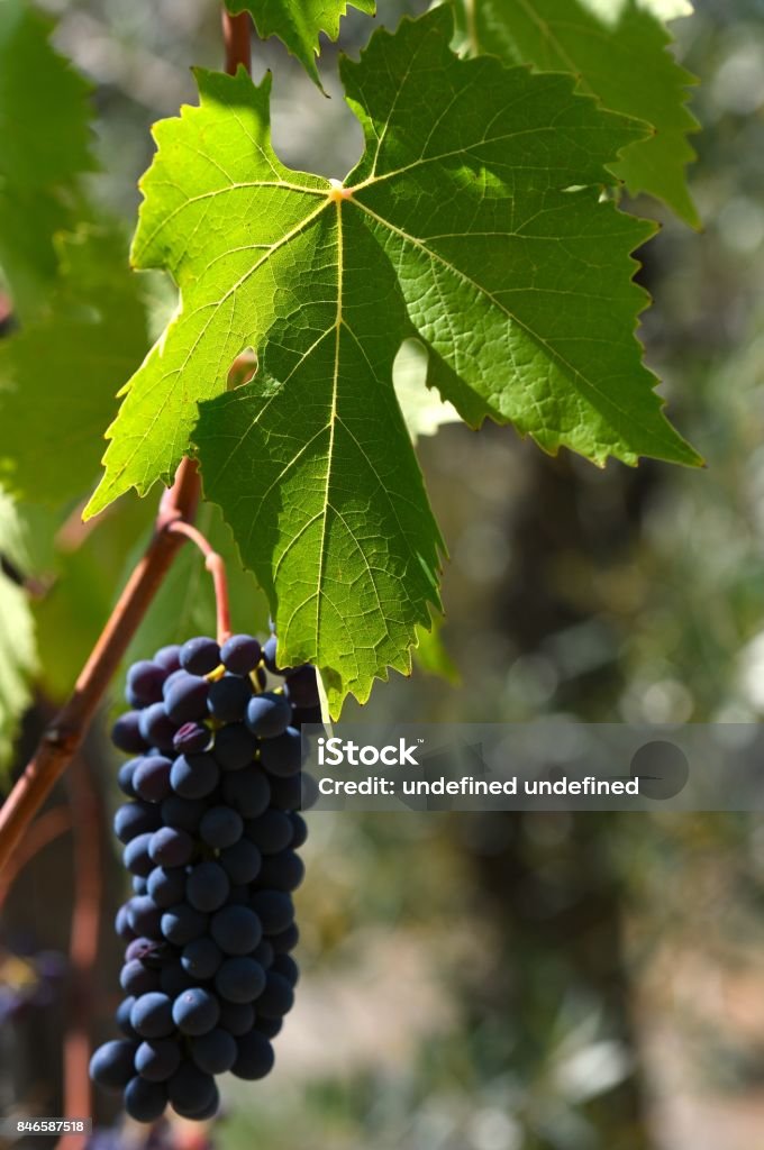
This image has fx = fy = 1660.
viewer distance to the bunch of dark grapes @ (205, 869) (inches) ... 19.5
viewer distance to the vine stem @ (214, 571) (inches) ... 20.0
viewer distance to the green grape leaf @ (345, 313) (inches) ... 18.5
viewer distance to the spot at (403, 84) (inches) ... 17.8
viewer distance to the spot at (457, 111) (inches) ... 17.8
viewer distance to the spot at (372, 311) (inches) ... 18.6
